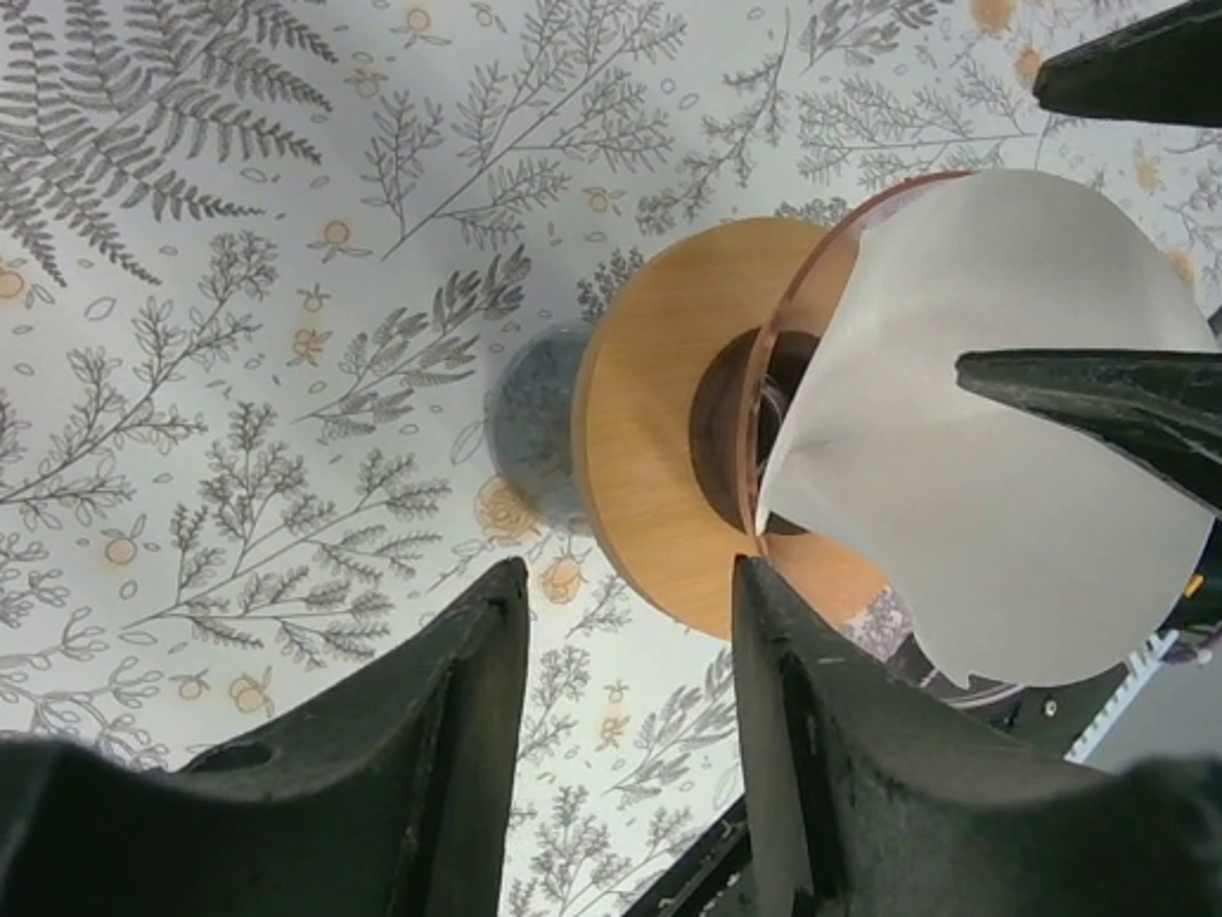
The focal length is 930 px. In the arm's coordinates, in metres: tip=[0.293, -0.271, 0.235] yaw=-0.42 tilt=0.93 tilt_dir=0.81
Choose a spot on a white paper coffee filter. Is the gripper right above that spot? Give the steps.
White paper coffee filter: pixel (1033, 553)
Where the gripper would land: (386, 511)
Error right in the picture ≈ 0.087 m
Error up in the picture ≈ 0.002 m
Picture right, in the arm's axes = (cos(yaw), sin(yaw)) = (cos(-0.42), sin(-0.42)) = (0.913, -0.408)
Picture up, in the arm's axes = (-sin(yaw), cos(yaw)) = (0.408, 0.913)
Move = error right × picture right + error up × picture up = 0.087 × (0.913, -0.408) + 0.002 × (0.408, 0.913) = (0.080, -0.034) m
New position = tip + move = (0.293, -0.271) + (0.080, -0.034) = (0.373, -0.305) m
Length of the move = √(0.080² + (-0.034)²) = 0.087 m
Lined up (within 0.02 m)? 0.087 ≥ 0.02, so no
